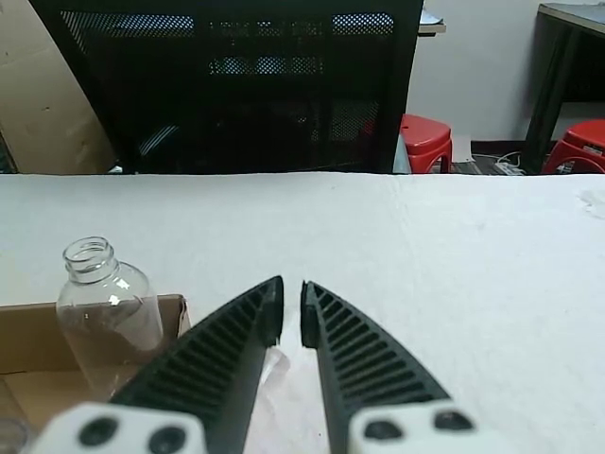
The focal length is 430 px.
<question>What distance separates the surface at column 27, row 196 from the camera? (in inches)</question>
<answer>Roughly 17.7 inches.</answer>
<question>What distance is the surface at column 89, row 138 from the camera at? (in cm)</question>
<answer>I'd estimate 146.6 centimeters.</answer>
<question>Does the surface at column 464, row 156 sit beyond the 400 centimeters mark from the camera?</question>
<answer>Nope.</answer>
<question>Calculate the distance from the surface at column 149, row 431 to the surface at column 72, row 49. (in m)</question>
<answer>0.613 meters</answer>
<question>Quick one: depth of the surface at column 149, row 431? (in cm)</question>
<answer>It's 6.9 centimeters away.</answer>
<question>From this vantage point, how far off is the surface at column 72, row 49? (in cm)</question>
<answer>Roughly 54.8 centimeters from the viewpoint.</answer>
